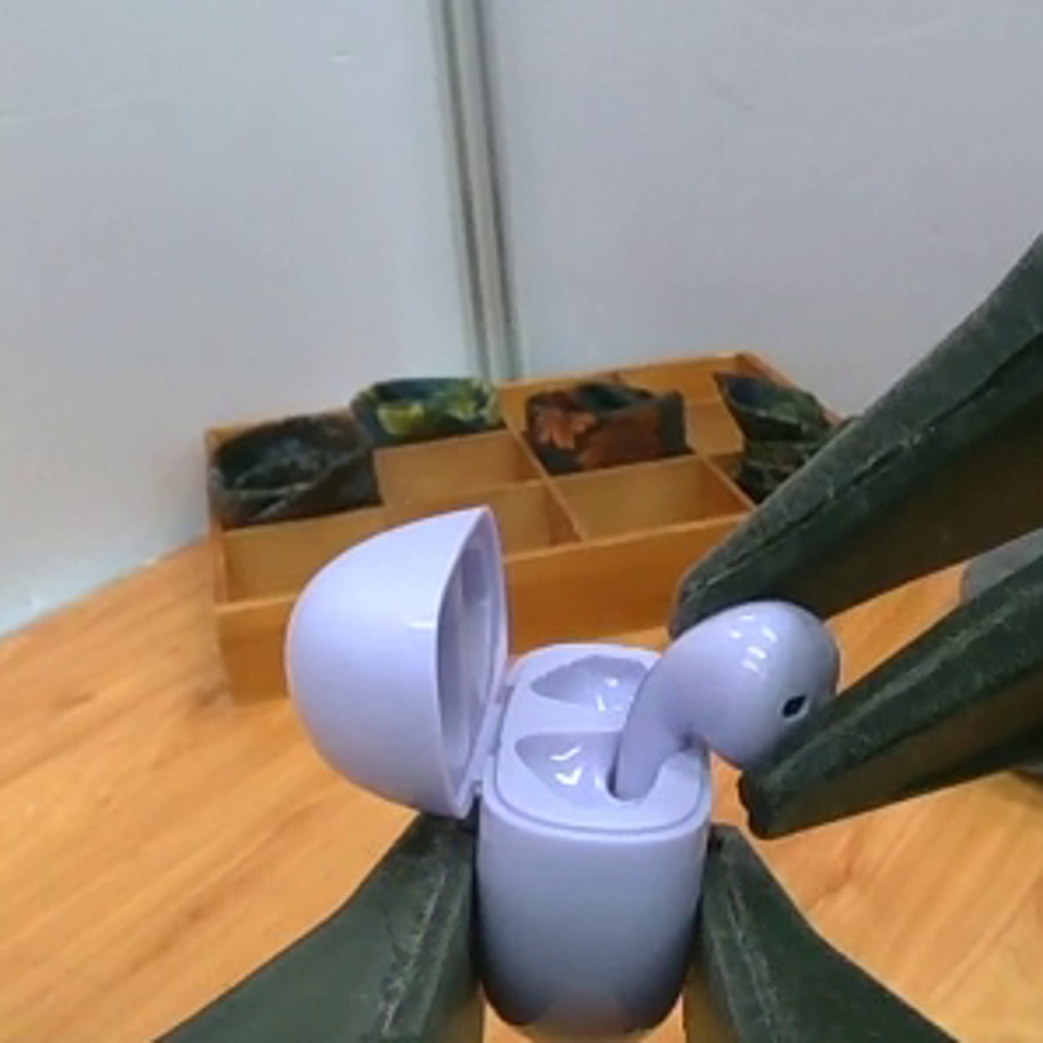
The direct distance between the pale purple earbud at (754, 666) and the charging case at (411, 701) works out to 3 cm.
